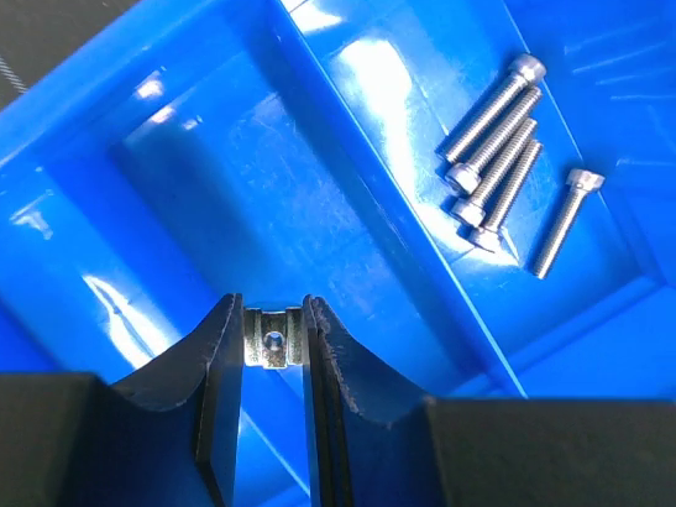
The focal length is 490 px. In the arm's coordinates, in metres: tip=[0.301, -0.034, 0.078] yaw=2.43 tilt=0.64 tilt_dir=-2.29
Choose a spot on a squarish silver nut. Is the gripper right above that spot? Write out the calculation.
Squarish silver nut: at (274, 341)
Going straight down, the gripper lands at: (273, 311)
Offset right in the image ≈ 0.001 m
Offset up in the image ≈ -0.006 m
Image right, in the arm's axes = (cos(yaw), sin(yaw)) = (cos(2.43), sin(2.43)) = (-0.757, 0.653)
Image up, in the arm's axes = (-sin(yaw), cos(yaw)) = (-0.653, -0.757)
Move = offset right × image right + offset up × image up = 0.001 × (-0.757, 0.653) + (-0.006) × (-0.653, -0.757) = (0.003, 0.005) m
Target = tip + move = (0.301, -0.034) + (0.003, 0.005) = (0.304, -0.029) m
Length of the move = √(0.003² + 0.005²) = 0.006 m
Lined up (within 0.02 m)? 0.006 < 0.02, so yes
